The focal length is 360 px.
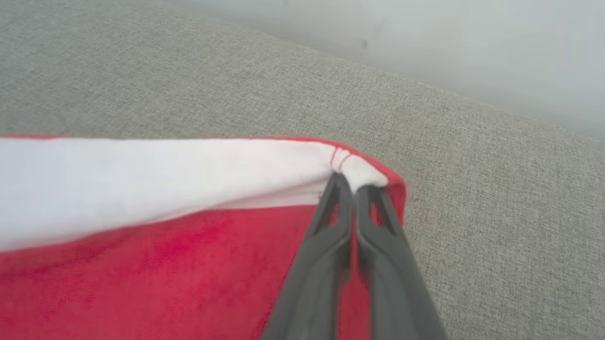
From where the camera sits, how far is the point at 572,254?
0.152 metres

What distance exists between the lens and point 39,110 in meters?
0.214

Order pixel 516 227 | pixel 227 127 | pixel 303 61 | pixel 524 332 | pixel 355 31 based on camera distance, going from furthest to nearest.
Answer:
pixel 355 31 → pixel 303 61 → pixel 227 127 → pixel 516 227 → pixel 524 332

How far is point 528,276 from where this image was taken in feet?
0.483

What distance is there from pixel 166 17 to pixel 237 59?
0.225ft

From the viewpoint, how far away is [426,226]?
16.5 cm

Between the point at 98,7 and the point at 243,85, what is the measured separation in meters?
0.133

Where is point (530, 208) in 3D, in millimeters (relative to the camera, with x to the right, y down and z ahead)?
(117, 20, 168)

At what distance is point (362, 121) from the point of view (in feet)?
0.682

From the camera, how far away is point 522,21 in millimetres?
274

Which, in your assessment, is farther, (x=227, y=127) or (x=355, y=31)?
(x=355, y=31)

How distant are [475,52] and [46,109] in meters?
0.324

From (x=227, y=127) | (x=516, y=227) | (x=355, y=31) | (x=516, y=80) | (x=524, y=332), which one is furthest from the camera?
(x=355, y=31)

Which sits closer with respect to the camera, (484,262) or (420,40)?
(484,262)

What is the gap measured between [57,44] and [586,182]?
329 mm

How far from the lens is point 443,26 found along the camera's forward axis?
1.029ft

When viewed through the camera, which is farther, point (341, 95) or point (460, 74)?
point (460, 74)

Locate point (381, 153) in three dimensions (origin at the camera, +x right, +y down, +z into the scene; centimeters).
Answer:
(4.3, -0.9, 19.2)

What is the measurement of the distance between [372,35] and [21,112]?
28.2 cm

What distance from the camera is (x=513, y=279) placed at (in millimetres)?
147

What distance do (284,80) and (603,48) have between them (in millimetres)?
263

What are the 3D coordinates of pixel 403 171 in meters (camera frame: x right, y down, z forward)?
(0.053, 0.001, 0.184)

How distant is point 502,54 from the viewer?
30.5cm
